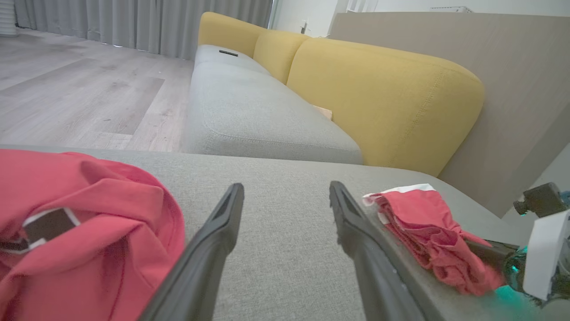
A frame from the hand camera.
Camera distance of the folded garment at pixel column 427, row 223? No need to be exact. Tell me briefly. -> The camera is 265 mm from the folded garment at pixel column 427, row 223.
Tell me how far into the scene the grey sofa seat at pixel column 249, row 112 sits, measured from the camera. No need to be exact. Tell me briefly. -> It's roughly 662 mm from the lens.
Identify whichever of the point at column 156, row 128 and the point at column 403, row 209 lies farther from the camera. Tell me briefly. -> I think the point at column 156, row 128.
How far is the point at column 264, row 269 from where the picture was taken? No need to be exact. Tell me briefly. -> Around 203 mm.
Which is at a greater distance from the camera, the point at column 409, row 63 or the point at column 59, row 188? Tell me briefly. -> I think the point at column 409, row 63.
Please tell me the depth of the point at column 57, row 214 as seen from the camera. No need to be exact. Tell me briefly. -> Looks like 120 mm.
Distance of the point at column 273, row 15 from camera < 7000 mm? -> Yes
